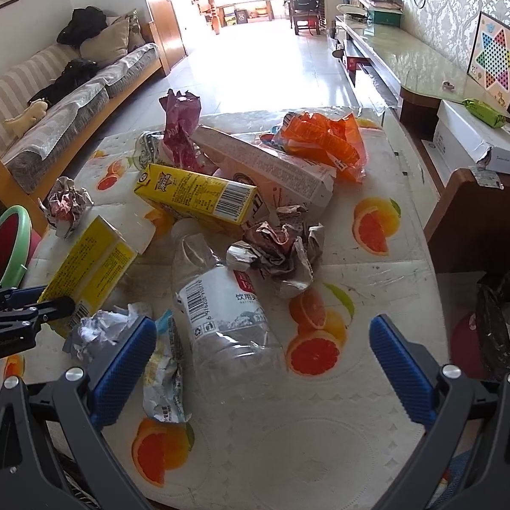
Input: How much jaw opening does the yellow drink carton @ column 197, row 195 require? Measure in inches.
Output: 1.5 in.
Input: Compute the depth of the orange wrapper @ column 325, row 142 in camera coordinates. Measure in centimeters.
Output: 26.1 cm.
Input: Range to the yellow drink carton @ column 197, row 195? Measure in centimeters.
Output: 22.0 cm.
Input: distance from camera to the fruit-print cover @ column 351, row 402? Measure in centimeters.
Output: 16.3 cm.
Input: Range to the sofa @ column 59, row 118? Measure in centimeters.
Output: 93.0 cm.
